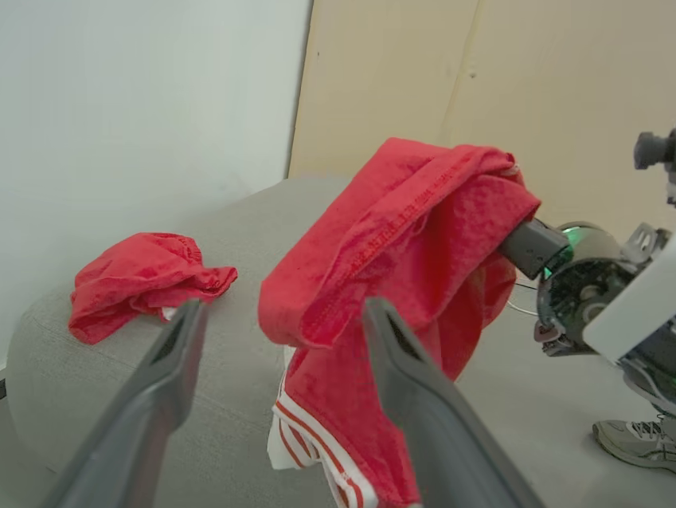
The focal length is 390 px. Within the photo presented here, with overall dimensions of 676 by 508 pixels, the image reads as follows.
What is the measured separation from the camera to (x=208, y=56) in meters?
1.018

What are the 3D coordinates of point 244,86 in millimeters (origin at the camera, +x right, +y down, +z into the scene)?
(-297, -531, 1226)

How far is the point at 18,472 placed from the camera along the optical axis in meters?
0.536

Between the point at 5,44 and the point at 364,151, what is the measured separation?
1.168 meters

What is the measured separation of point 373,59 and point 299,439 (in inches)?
55.48

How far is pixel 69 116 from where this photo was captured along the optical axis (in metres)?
0.664

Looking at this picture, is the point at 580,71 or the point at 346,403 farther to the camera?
the point at 580,71

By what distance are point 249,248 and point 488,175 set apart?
0.470 m

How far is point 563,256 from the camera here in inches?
8.78

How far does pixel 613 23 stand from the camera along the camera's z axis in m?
1.237

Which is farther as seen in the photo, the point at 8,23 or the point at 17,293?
the point at 17,293

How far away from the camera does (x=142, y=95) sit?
82.3cm

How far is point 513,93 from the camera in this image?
4.457ft

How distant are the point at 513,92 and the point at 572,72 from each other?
0.161 meters

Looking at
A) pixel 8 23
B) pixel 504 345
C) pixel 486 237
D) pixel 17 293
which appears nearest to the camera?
pixel 486 237

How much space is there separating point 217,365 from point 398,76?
1286 mm

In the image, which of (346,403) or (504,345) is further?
(504,345)

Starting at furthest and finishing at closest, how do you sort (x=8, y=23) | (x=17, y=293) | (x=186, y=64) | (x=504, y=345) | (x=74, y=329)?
(x=504, y=345) → (x=186, y=64) → (x=17, y=293) → (x=8, y=23) → (x=74, y=329)

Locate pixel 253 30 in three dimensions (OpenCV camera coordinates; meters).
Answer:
(-0.261, -0.692, 1.207)

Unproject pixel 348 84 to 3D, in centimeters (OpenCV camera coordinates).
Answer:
(3.3, -61.4, 146.3)

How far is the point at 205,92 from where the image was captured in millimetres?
1055

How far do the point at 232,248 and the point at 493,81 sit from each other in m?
1.130

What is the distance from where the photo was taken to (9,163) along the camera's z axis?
22.71 inches
